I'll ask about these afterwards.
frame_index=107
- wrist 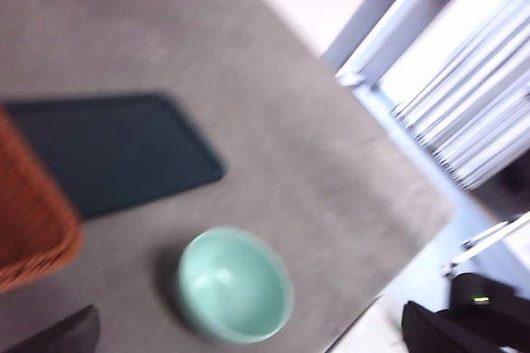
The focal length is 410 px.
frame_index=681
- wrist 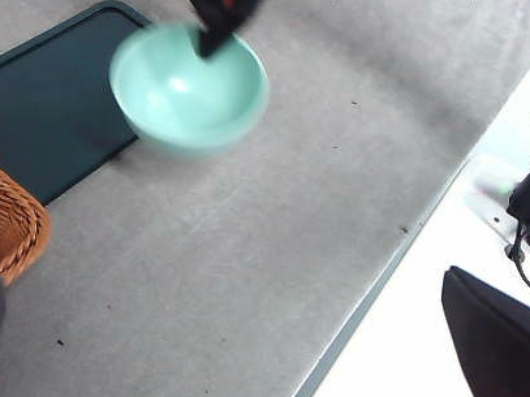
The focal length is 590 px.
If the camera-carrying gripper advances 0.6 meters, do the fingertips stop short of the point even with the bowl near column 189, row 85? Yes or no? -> no
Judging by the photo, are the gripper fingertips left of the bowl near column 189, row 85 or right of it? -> right
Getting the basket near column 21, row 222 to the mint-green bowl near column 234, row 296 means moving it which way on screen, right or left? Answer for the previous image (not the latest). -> right
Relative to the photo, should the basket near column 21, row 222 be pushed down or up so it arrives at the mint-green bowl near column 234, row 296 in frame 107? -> down
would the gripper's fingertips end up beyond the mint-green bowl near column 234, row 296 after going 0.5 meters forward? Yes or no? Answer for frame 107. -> yes
